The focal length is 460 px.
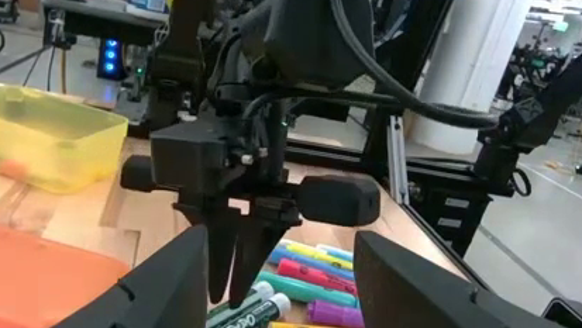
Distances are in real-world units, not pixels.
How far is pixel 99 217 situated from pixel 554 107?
0.732 meters

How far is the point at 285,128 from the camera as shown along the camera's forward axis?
0.324 meters

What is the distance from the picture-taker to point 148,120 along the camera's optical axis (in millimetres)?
693

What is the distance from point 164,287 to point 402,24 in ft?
2.359

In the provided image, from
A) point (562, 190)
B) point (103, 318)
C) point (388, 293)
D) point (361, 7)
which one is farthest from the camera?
point (562, 190)

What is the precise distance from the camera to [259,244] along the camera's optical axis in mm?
312

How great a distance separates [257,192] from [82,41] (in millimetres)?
2481

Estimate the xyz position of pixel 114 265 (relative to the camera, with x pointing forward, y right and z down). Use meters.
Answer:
(0.304, -0.122, 0.070)

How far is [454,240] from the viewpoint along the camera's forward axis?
2.874 feet

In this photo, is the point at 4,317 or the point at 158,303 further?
the point at 4,317

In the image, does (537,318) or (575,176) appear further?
(575,176)

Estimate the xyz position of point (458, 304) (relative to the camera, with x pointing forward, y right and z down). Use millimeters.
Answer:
(72, 25, 22)

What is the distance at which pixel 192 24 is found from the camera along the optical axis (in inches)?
24.16

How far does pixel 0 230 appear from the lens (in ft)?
0.929

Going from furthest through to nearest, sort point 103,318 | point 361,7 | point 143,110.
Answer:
point 143,110 > point 361,7 > point 103,318

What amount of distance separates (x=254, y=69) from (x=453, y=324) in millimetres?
231

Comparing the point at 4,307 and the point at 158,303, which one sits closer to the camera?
the point at 158,303

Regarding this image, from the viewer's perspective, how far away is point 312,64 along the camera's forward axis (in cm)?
24.2

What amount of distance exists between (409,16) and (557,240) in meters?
3.043

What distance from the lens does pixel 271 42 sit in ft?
0.791

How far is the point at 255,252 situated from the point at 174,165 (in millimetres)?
90

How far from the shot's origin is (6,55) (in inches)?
137.27

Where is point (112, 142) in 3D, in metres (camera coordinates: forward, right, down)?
(0.525, -0.214, -0.025)
